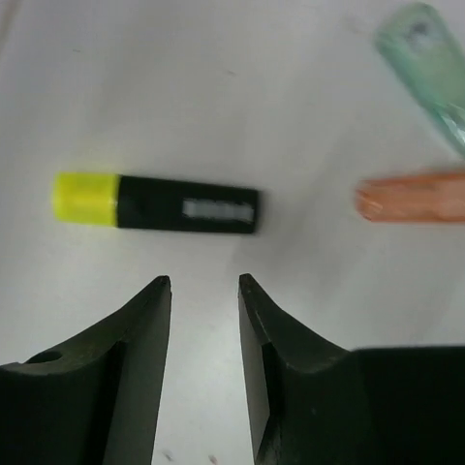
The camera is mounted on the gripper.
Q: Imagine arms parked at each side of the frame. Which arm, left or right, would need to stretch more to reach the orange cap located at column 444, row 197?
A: left
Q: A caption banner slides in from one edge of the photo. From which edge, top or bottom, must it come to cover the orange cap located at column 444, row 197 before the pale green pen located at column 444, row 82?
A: bottom
